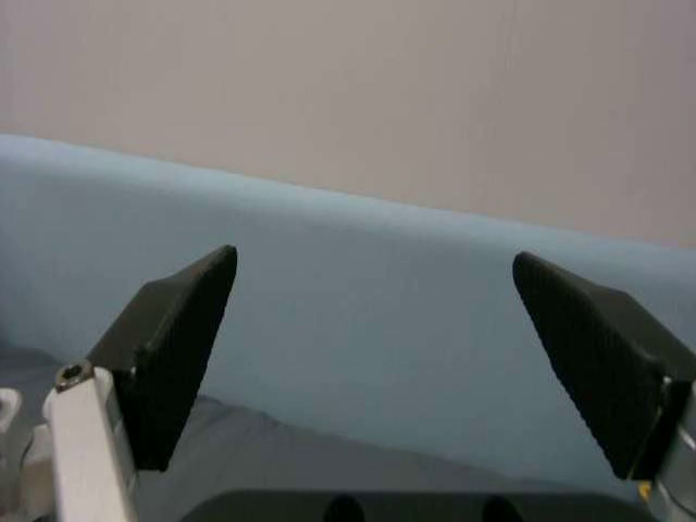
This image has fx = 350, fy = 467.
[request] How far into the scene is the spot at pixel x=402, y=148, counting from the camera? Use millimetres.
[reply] The depth is 719 mm.
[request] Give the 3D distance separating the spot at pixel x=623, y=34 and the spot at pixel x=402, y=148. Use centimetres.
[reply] Around 41.7 cm.
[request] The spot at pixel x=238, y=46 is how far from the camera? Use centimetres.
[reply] Somewhere near 71.8 cm.
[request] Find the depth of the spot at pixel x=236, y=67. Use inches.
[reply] Estimated at 28.7 in.
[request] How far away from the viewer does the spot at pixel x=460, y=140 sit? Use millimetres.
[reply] Close to 701 mm.
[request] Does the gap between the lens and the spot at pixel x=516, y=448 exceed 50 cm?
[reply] yep
